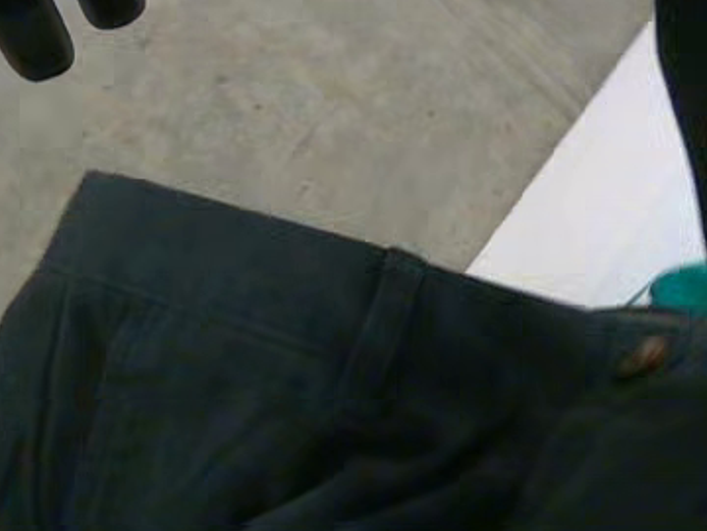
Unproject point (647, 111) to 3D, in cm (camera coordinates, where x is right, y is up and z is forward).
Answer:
(17.7, 9.4, 46.7)

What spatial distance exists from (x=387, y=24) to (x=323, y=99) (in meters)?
0.071

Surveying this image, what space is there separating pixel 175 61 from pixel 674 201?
308 mm

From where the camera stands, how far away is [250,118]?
50.1cm

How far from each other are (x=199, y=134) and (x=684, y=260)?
0.301 meters

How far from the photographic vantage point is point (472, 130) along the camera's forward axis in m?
0.545

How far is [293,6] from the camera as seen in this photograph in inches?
19.99

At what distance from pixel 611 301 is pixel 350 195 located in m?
0.215

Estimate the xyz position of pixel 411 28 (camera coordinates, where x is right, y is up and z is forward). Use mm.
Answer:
(40, 164, 531)

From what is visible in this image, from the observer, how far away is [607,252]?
1.270 feet

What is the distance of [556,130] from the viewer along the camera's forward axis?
56.3 cm

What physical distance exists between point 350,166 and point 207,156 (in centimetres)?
9.6

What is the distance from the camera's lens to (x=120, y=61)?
0.478 metres

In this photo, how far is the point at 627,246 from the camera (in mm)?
375

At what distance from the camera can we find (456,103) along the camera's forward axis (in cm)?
54.1

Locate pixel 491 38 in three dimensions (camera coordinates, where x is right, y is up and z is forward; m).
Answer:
(0.098, 0.162, 0.548)

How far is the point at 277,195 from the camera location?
50.7cm
